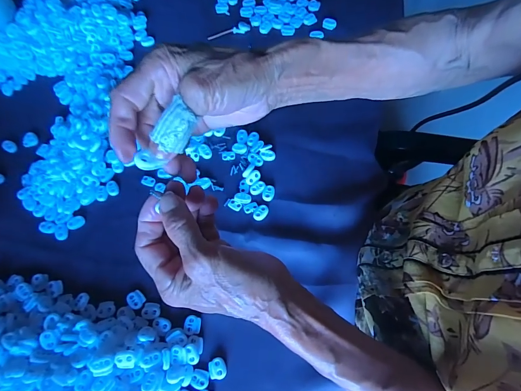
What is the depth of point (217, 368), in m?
0.344
